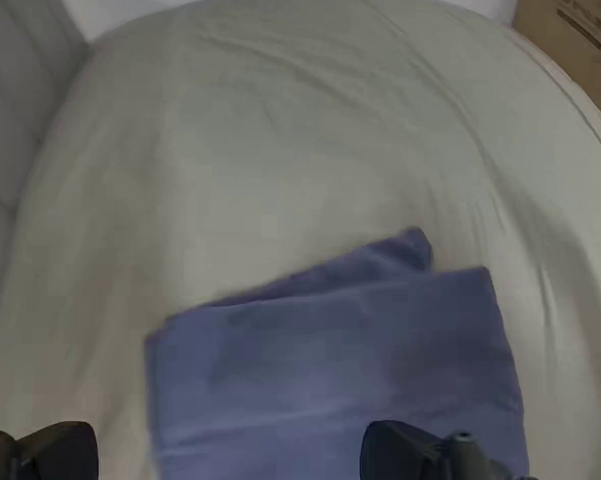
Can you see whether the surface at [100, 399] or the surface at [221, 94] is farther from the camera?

The surface at [221, 94], I'd say.

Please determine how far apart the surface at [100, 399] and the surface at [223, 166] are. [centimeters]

Straight line: 20.6 cm.

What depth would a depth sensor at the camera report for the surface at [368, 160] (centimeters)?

Close to 24.7 cm.

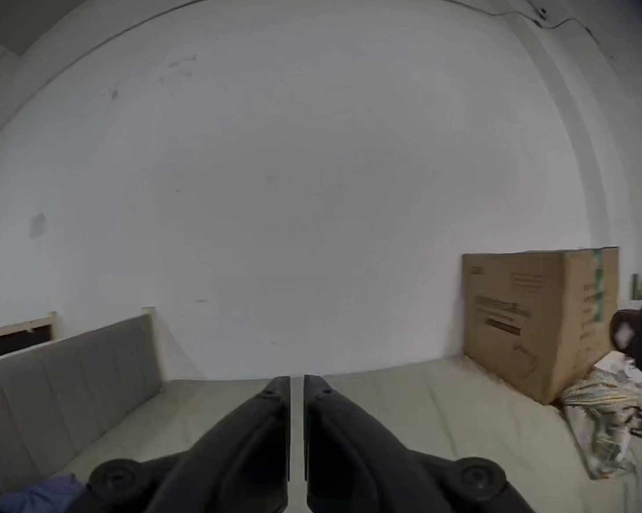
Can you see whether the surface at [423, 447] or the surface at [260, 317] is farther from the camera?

The surface at [260, 317], I'd say.

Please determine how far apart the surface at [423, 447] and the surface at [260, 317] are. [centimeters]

Straight line: 82.3 cm.

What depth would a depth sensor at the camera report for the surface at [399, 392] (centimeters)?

Close to 82.6 cm.

